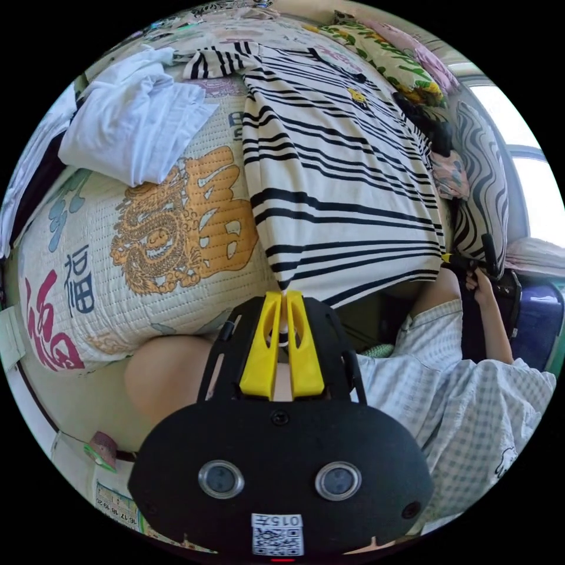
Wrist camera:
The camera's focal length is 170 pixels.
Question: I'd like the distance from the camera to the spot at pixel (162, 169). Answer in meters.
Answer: 0.110

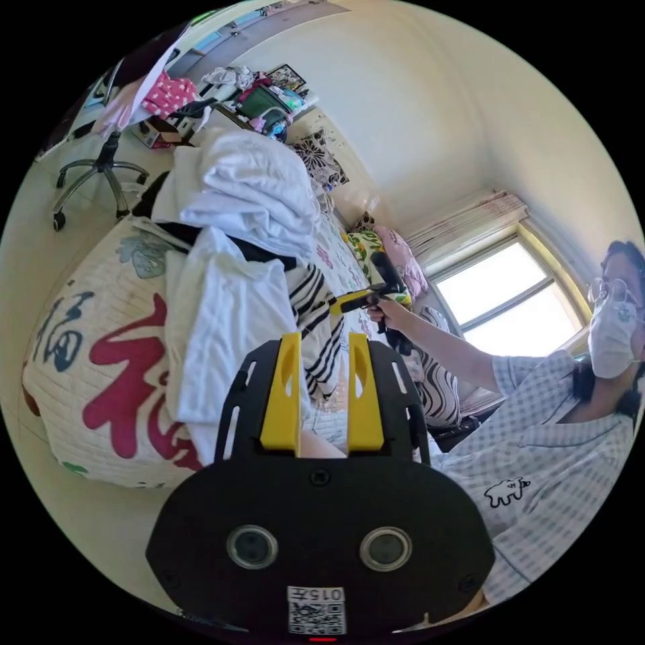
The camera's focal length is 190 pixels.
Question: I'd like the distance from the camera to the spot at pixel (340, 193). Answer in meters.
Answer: 1.508

